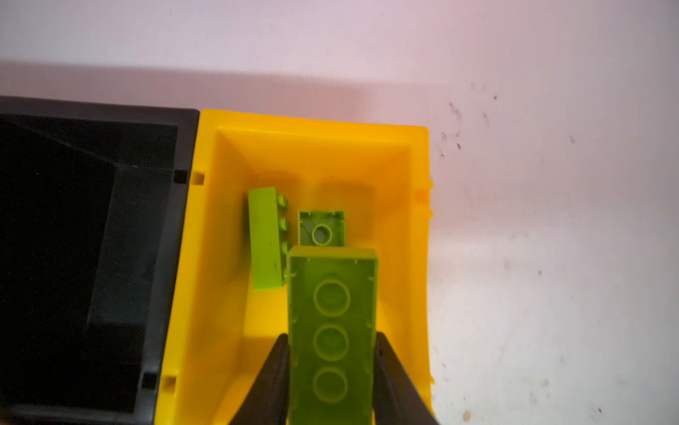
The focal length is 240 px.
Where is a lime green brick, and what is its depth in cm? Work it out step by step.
Position in the image: (333, 273)
Opposite edges: (289, 335), (374, 336)
Span in pixels = √((374 - 289)² + (336 - 335)²) = 85 px
Actual span ≈ 3.2 cm
Depth = focal length × actual span / span in pixels = 240 × 3.2 / 85 = 9.0 cm
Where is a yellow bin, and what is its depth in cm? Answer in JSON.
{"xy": [244, 155], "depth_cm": 15.0}
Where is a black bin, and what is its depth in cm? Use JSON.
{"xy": [95, 164], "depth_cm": 18.3}
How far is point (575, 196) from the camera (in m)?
0.20
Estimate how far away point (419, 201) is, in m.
0.12
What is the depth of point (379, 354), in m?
0.08
